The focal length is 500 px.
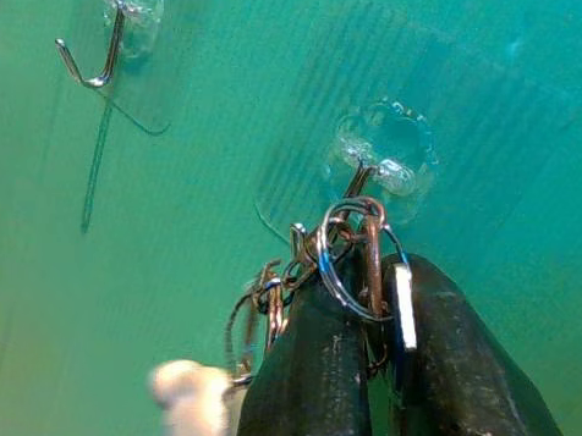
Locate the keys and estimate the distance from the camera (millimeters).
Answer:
(347,270), 95 millimeters

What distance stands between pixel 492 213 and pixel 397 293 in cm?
3.0

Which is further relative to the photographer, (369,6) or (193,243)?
(193,243)

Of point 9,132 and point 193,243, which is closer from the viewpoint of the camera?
point 193,243

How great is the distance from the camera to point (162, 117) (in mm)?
156

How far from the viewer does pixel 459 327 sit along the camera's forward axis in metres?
0.073

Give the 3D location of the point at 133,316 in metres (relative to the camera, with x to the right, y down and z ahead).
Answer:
(-0.054, 0.035, 0.175)

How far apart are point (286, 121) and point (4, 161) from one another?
0.151m

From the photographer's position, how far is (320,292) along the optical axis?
85 millimetres

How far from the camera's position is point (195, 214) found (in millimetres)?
150

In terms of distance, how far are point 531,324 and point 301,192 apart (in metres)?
0.061

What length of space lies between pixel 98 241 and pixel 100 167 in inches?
1.05

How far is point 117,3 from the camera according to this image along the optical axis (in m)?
0.162

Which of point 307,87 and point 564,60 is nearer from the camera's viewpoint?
point 564,60

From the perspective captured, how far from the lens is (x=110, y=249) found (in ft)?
0.590

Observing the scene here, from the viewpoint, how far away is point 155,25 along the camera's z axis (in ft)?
0.505

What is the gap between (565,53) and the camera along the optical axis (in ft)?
0.284

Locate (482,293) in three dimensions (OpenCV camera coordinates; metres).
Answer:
(0.040, 0.016, 0.099)
